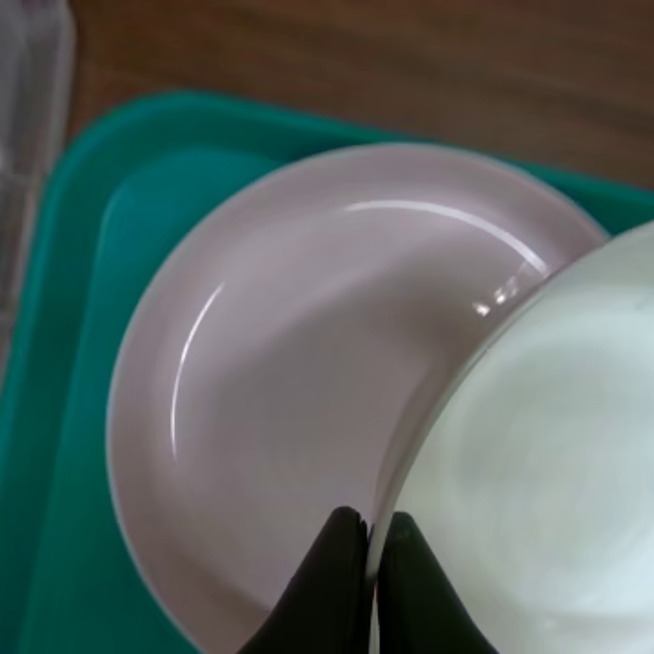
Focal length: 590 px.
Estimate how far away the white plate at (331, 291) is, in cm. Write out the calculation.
Actual size: about 16.6 cm
Opposite edges: (129, 547), (468, 153)
Apparent size = sqrt((468 - 129)^2 + (547 - 153)^2) = 520 px
Distance from the camera = focal length * actual size / apparent size = 590 * 16.6 / 520 = 18.8 cm
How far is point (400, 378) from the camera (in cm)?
20.9
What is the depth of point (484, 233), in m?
0.202
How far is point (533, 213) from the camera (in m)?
0.197
